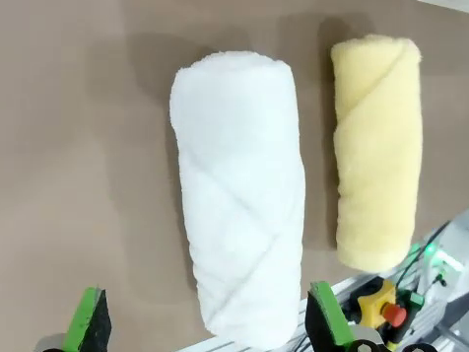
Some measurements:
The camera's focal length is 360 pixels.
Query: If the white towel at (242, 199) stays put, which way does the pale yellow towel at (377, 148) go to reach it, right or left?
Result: left
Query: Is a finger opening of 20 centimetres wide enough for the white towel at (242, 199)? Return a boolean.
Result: true
